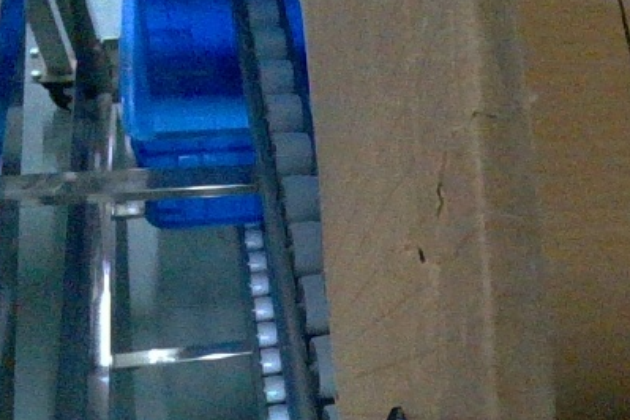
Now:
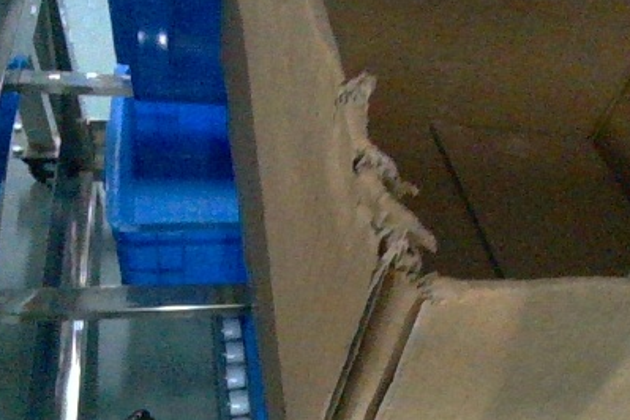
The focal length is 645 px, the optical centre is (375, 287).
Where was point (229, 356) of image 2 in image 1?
[253, 265]
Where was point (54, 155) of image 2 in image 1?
[71, 78]
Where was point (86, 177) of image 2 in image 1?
[104, 99]
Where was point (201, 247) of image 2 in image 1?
[217, 153]
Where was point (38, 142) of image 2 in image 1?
[55, 66]
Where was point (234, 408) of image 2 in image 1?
[259, 313]
